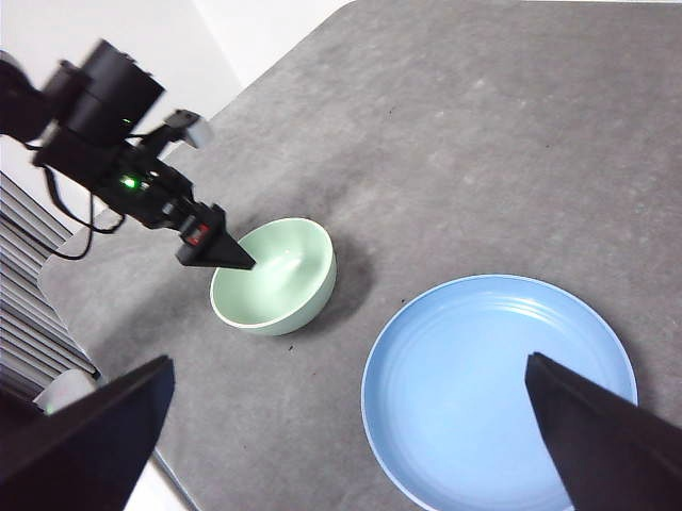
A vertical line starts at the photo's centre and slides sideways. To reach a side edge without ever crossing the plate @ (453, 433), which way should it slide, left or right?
left
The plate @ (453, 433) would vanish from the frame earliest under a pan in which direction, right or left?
left
